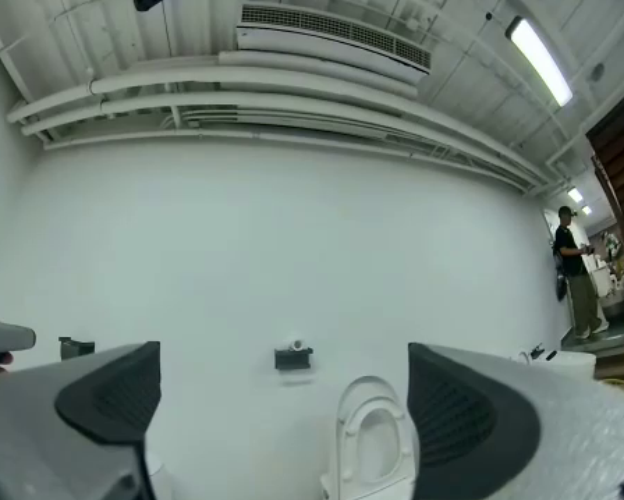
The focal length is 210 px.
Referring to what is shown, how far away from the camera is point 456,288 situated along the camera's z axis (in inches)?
56.58

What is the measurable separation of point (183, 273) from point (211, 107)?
115.8cm

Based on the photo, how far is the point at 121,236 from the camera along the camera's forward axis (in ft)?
3.01

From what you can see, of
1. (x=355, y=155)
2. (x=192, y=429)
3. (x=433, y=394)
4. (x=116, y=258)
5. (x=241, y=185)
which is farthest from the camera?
(x=355, y=155)

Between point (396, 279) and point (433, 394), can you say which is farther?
point (396, 279)

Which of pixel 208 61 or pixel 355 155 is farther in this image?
pixel 355 155

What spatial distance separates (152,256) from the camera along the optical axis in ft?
3.08

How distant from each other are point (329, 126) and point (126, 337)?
193.7 centimetres

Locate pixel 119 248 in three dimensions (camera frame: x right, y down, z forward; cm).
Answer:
(-108.5, -0.4, 88.8)

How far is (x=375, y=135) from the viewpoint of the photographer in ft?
5.49

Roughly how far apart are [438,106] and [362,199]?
127.2 centimetres

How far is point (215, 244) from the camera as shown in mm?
1071

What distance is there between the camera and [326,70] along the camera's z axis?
3.544 ft

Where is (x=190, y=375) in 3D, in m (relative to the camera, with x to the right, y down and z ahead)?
(-0.552, 0.604, 0.797)

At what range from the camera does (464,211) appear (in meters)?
1.83

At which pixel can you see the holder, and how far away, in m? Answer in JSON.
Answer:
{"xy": [295, 361], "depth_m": 0.925}

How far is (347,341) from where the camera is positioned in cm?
108.1

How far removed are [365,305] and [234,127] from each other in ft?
5.08
